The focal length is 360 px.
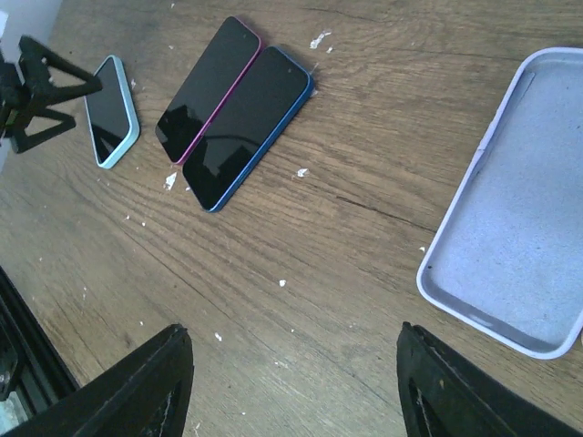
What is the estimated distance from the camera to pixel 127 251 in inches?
15.34

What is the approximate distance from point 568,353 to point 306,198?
17.7cm

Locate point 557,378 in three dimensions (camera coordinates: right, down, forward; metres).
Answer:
(0.130, 0.077, 0.170)

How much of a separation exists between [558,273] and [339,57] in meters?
0.207

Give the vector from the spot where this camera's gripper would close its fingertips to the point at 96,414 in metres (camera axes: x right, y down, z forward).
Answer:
(-0.032, -0.004, -0.041)

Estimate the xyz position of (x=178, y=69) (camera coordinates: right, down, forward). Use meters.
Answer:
(-0.124, -0.167, 0.396)

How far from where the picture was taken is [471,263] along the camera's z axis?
197 mm

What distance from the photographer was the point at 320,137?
0.897 feet

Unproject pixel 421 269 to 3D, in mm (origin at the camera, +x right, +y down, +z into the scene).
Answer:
(76, 29, 204)

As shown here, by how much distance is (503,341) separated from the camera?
0.574ft

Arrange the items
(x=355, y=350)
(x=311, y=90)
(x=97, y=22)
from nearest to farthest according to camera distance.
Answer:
(x=355, y=350) < (x=311, y=90) < (x=97, y=22)

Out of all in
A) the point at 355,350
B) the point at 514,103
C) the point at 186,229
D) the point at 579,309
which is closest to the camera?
the point at 579,309

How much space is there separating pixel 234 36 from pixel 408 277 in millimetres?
271

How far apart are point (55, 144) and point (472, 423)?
0.648 metres

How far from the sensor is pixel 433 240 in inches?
8.42

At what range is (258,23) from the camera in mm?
337

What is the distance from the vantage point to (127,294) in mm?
375

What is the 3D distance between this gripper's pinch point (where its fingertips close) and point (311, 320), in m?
0.160

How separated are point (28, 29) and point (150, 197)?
1.844ft

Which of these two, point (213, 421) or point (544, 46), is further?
point (213, 421)

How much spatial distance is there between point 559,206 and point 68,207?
53.8 cm

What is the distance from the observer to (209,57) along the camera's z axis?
0.354 meters

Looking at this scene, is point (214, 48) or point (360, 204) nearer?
point (360, 204)

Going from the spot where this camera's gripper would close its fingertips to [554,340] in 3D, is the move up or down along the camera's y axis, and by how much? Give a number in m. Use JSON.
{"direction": "down", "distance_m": 0.024}

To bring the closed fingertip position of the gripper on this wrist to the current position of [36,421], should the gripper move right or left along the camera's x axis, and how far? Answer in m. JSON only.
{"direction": "left", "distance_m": 0.040}

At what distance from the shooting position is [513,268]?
0.185 meters
